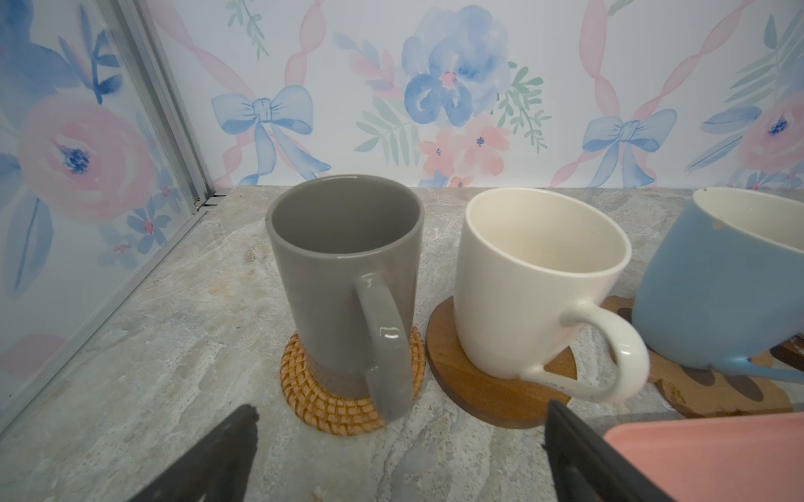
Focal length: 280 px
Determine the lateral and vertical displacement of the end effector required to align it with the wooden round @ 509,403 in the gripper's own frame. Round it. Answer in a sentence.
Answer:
It's 7 cm to the right and 7 cm down in the gripper's frame.
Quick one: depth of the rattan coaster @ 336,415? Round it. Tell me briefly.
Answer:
18 cm, roughly.
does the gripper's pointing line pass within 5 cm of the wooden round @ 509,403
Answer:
no
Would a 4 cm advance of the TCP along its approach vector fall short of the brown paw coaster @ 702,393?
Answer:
yes
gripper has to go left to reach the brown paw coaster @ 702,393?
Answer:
no
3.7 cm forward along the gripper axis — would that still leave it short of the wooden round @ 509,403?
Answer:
yes
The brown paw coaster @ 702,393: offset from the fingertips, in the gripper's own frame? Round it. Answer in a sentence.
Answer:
Go 21 cm to the right, 8 cm down and 7 cm forward.
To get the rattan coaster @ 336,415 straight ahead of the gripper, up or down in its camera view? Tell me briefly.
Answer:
Down, in its own frame.
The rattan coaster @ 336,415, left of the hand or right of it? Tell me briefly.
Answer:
Left, judging by the image.
